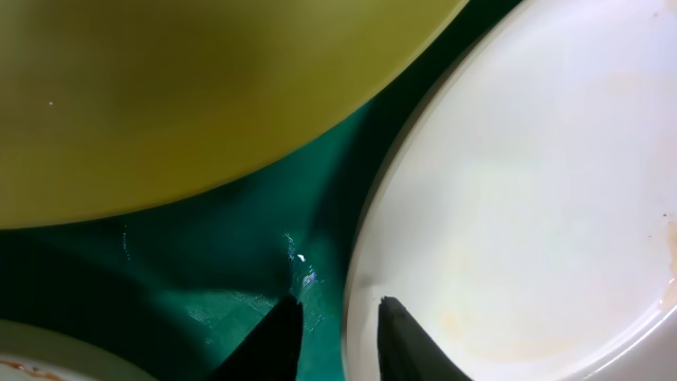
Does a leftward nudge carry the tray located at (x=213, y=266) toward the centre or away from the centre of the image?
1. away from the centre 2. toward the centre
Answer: 1
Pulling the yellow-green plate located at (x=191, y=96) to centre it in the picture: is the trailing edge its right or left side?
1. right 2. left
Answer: 2
